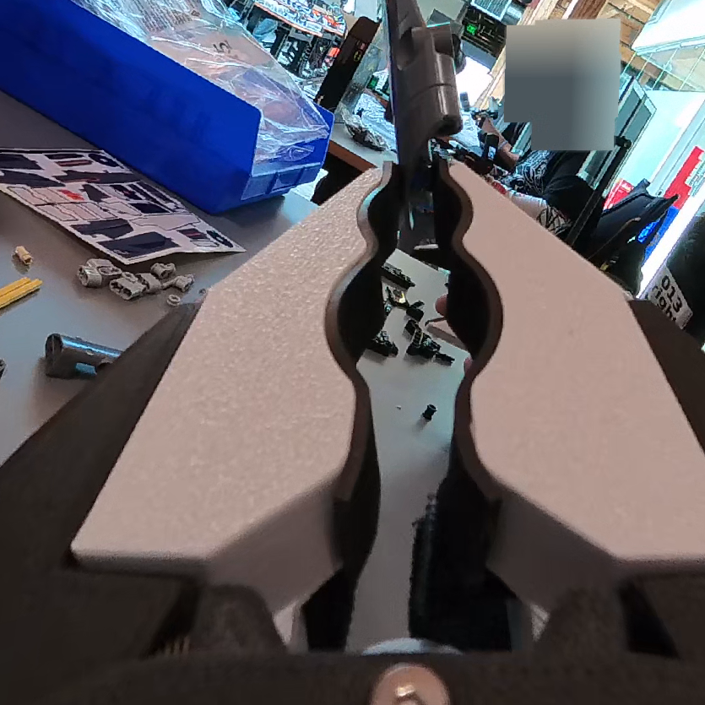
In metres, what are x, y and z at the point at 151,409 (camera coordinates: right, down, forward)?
(-0.022, 0.005, 0.083)

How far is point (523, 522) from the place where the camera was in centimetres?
7.0

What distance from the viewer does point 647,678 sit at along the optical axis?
0.177ft

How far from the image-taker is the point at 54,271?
393 millimetres

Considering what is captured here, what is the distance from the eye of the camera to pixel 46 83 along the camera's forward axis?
0.576 m

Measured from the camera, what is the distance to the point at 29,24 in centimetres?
55.7

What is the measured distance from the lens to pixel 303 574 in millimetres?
76

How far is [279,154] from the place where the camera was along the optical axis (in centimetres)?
63.6

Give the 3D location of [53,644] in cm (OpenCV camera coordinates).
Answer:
(-2.4, 2.3, 6.4)

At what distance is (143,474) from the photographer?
76 mm

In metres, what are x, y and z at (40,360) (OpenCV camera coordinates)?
(-0.139, -0.001, 0.327)

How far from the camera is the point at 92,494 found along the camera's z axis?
2.95 inches
